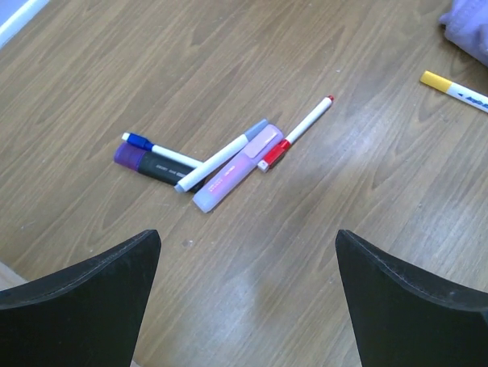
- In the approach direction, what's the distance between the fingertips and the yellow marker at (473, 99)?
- 20.5 cm
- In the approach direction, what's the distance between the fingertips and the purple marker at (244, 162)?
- 16.0 cm
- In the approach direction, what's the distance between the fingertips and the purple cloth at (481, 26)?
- 25.3 cm
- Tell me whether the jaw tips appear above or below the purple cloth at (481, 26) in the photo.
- below
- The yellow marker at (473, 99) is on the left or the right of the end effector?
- right
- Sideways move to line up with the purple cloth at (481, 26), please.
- 22.9 cm right
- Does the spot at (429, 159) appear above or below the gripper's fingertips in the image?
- above
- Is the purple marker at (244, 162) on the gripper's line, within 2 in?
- no
